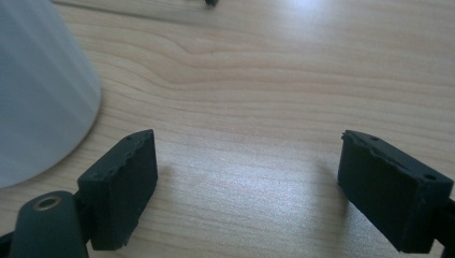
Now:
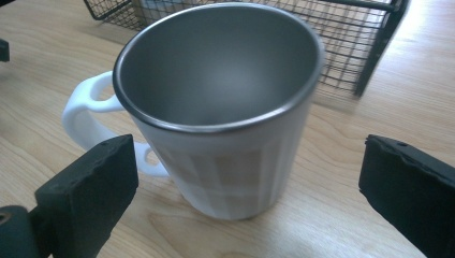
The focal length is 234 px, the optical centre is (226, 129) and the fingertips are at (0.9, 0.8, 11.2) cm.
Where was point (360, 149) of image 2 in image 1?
[204, 65]
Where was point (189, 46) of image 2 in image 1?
out of view
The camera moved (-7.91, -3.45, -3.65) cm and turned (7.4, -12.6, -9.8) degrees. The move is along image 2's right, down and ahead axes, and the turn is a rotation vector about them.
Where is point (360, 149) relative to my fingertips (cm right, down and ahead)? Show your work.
In image 1: (204, 65)
Lens distortion: small
With the camera's turn undone = (204, 65) rotated by (-7.4, 12.6, 9.8) degrees = (264, 98)
Shift in x = 264 - 360 = -96 px
Pixels from centre = 264 - 226 = 38 px
Depth = (focal length × move right - pixels from centre × move ahead) / shift = (234 × (-7.91) - 38 × (-3.65)) / (-96) = (-1850.94 - (-138.7)) / (-96) = -1712.24 / (-96) = 17.8 cm
Right of the camera = (x - centre x) × depth / focal length = (360 - 226) × 17.8 / 234 = 10.2 cm
Down from the camera = (y - centre y) × depth / focal length = (149 - 129) × 17.8 / 234 = 1.5 cm
Offset = (right, down, depth) - fingertips = (10.2, 1.5, 17.8) - (0.9, 0.8, 11.2) = (9.3, 0.7, 6.6) cm
If I closed now, would that point be between the fingertips? no
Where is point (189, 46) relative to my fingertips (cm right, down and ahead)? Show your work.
In image 1: out of view, so can't triangulate
Depth by eye ≈ 12.3 cm
Right of the camera = (x - centre x) × depth / focal length = (189 - 226) × 12.3 / 234 = -1.9 cm
Down from the camera = (y - centre y) × depth / focal length = (46 - 129) × 12.3 / 234 = -4.4 cm
Offset = (right, down, depth) - fingertips = (-1.9, -4.4, 12.3) - (0.9, 0.8, 11.2) = (-2.8, -5.2, 1.1) cm
If I closed now, would that point be between the fingertips? no
